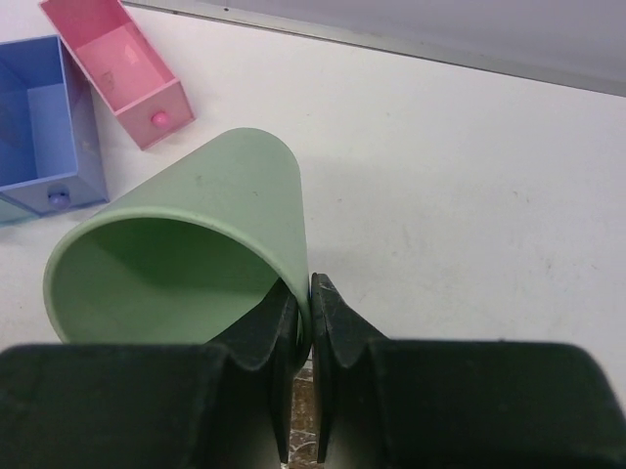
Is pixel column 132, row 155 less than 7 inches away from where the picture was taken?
nope
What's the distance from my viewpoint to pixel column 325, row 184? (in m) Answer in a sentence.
From where the picture was taken, pixel column 325, row 184 is about 0.447 metres away.
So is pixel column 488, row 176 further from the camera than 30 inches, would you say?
nope
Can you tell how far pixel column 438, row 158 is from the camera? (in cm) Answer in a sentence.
The estimated depth of pixel column 438, row 158 from the camera is 46.5 centimetres.
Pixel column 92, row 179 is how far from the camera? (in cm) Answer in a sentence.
From where the picture was taken, pixel column 92, row 179 is about 39.3 centimetres away.
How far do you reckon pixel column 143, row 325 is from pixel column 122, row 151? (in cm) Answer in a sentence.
A string stretched from pixel column 143, row 325 to pixel column 122, row 151 would measure 35.0 centimetres.
